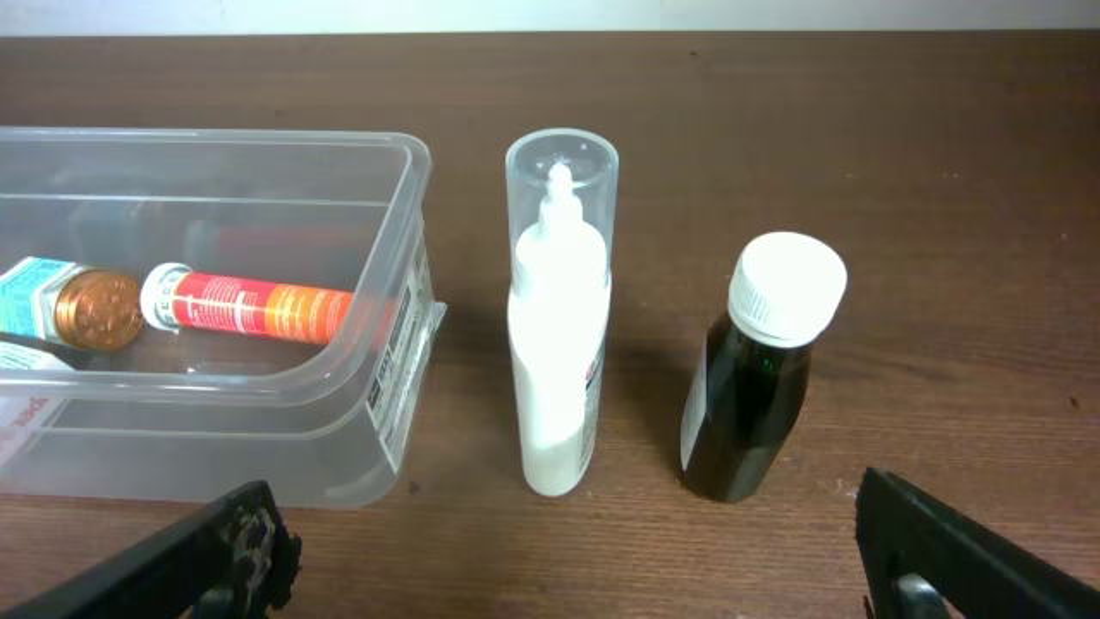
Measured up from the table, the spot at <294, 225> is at 55 millimetres.
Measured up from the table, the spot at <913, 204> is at 0 millimetres.
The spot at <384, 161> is 93 millimetres above the table.
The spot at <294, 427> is 72 millimetres above the table.
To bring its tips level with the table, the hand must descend 127 millimetres.
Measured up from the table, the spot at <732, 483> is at 20 millimetres.
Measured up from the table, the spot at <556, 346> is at 94 millimetres.
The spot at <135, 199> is 68 millimetres above the table.
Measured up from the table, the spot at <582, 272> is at 117 millimetres.
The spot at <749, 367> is 80 millimetres above the table.
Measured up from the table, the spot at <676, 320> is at 0 millimetres.
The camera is 220 millimetres above the table.
